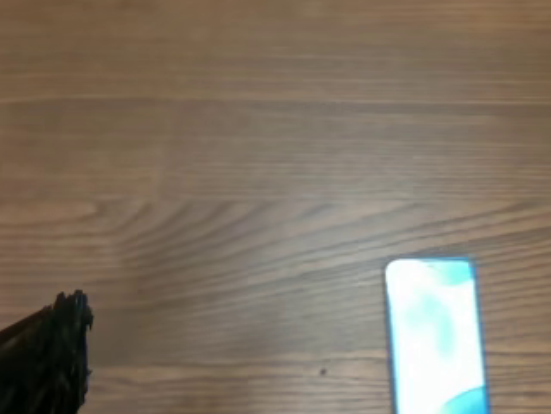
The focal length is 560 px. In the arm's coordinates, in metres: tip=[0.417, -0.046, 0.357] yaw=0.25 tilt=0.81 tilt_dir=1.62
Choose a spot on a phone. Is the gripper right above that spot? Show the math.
Phone: at (439, 392)
Going straight down, the gripper lands at: (261, 332)
Gap right in the image ≈ 0.141 m
Gap up in the image ≈ -0.043 m
Image right, in the arm's axes = (cos(yaw), sin(yaw)) = (cos(0.25), sin(0.25)) = (0.969, 0.247)
Image up, in the arm's axes = (-sin(yaw), cos(yaw)) = (-0.247, 0.969)
Move = gap right × image right + gap up × image up = 0.141 × (0.969, 0.247) + (-0.043) × (-0.247, 0.969) = (0.147, -0.007) m
New position = tip + move = (0.417, -0.046) + (0.147, -0.007) = (0.564, -0.053) m
Distance to move = √(0.147² + (-0.007)²) = 0.147 m
Lined up (within 0.02 m)? 0.147 ≥ 0.02, so no
